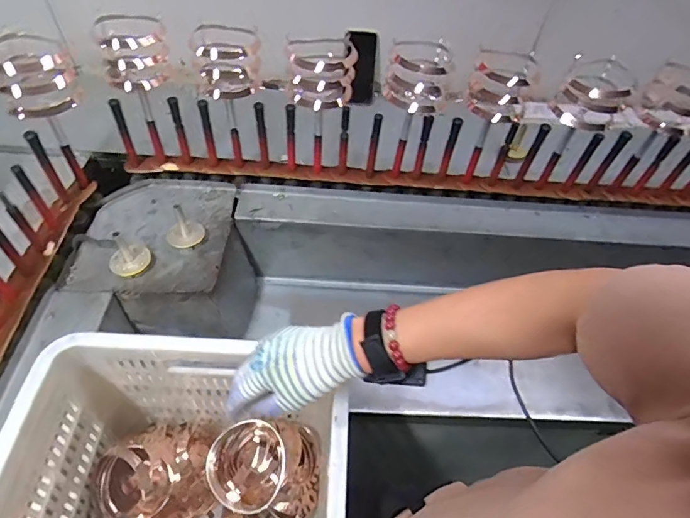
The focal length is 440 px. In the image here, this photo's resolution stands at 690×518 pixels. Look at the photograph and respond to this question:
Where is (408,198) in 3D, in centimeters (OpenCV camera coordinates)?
(12.1, -11.5, 85.4)

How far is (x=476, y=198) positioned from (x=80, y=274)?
70.5 cm

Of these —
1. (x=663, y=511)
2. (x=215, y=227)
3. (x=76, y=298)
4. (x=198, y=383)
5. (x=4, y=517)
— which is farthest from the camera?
(x=215, y=227)

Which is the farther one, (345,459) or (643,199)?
(643,199)

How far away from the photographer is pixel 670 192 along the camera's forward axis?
827mm

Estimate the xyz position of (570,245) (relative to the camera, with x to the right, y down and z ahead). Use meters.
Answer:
(0.404, -0.024, 0.796)

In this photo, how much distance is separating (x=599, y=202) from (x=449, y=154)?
0.971 ft

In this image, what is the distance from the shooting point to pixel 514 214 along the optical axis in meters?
0.840

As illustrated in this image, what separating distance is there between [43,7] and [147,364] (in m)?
0.919

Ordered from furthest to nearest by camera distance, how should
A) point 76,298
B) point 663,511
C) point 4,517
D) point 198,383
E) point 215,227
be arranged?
1. point 215,227
2. point 76,298
3. point 198,383
4. point 4,517
5. point 663,511

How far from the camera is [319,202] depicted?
0.856 meters

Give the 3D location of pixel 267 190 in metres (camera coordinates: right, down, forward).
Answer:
(-0.151, -0.133, 0.866)

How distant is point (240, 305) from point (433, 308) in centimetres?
51.0

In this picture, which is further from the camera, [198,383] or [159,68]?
[159,68]

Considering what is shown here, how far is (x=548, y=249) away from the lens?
80.4 cm

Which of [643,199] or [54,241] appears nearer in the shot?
[54,241]

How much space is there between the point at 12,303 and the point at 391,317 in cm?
57.3

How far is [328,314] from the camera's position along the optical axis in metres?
0.900

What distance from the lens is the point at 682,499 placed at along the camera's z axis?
179mm

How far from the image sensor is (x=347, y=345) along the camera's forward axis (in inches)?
17.35

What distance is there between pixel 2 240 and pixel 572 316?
0.720 m

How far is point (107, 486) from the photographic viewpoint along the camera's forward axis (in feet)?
1.936

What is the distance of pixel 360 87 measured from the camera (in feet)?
3.488
